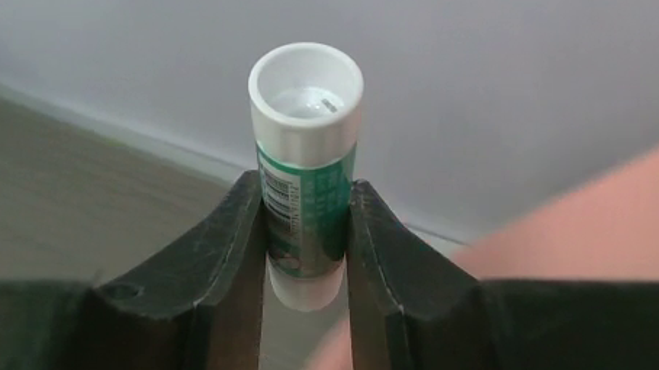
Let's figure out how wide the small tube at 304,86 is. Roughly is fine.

18 millimetres

